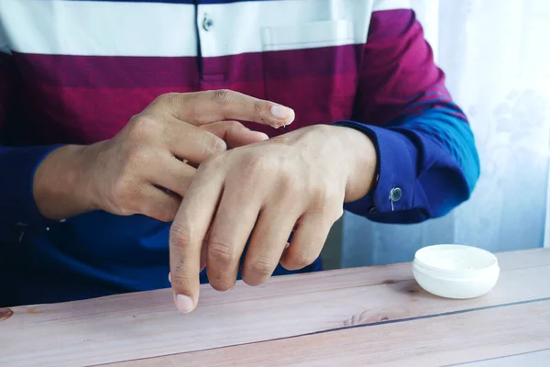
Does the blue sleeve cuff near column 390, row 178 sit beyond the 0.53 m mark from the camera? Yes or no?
yes
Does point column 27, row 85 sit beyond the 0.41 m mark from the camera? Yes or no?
yes
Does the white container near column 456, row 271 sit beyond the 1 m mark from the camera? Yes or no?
no
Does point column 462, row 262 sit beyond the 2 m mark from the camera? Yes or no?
no
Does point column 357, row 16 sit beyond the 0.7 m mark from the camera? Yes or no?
yes
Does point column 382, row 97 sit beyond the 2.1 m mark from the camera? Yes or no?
no
